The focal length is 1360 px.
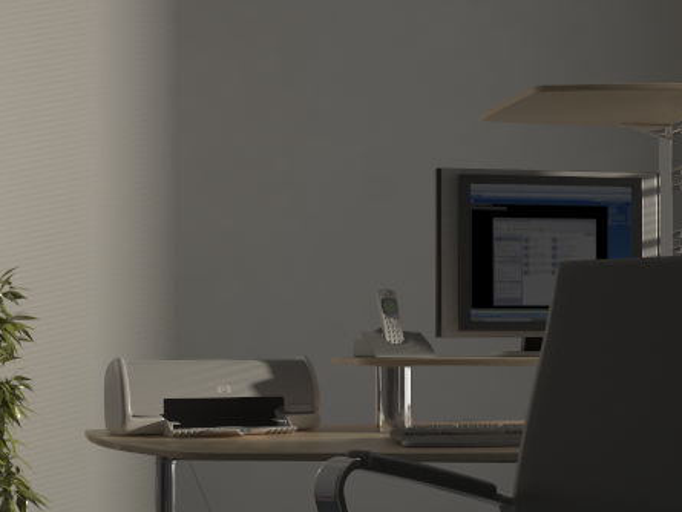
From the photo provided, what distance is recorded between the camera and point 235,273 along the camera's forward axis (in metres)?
4.50

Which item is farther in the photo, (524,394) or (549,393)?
(524,394)

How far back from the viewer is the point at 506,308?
2991 millimetres

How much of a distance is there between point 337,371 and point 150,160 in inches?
36.3

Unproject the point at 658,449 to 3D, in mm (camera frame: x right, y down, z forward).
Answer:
(422, 258, 1775)

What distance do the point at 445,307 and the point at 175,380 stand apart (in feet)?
1.98

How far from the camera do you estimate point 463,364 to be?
9.27 feet

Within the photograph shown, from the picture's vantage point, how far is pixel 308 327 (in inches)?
179

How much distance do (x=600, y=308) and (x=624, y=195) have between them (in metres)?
1.16

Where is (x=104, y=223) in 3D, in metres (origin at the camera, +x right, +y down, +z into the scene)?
(-0.75, -0.10, 4.42)

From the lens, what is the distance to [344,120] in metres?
4.60

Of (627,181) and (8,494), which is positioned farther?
(8,494)

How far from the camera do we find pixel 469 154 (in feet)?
15.4

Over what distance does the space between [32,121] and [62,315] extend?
0.62m

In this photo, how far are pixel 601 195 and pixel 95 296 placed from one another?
1.95 metres

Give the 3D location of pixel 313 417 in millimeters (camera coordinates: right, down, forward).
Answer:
(-58, 349, 2932)

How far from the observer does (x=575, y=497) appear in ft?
6.03

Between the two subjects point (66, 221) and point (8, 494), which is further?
point (66, 221)

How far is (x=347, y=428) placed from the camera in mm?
3013

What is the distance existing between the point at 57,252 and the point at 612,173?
6.63ft

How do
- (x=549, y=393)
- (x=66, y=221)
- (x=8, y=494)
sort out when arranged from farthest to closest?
(x=66, y=221)
(x=8, y=494)
(x=549, y=393)

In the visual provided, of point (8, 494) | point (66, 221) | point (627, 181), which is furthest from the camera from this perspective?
point (66, 221)

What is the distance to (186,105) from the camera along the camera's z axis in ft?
14.8
